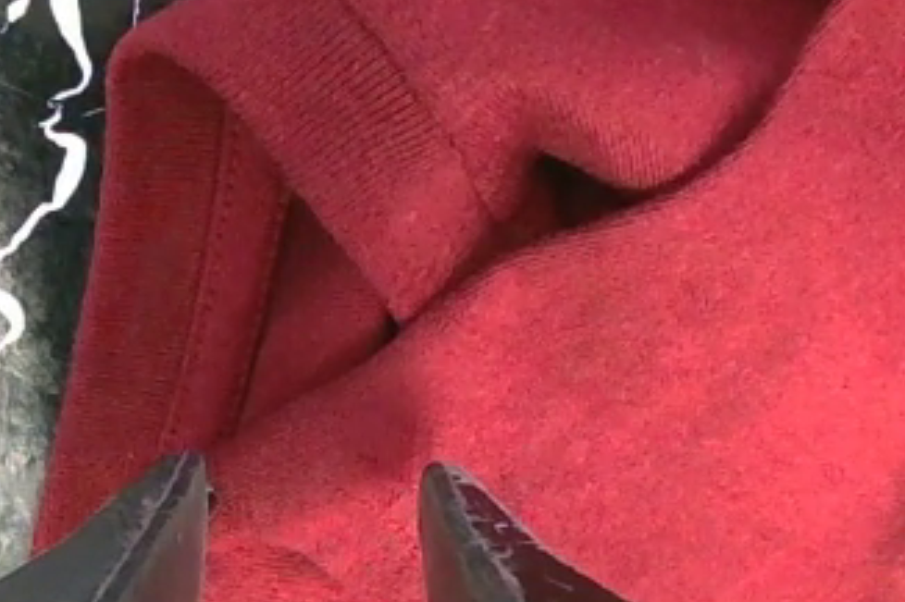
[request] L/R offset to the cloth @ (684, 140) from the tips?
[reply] 1.8 inches right
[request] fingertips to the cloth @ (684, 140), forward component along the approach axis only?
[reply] 0.8 inches
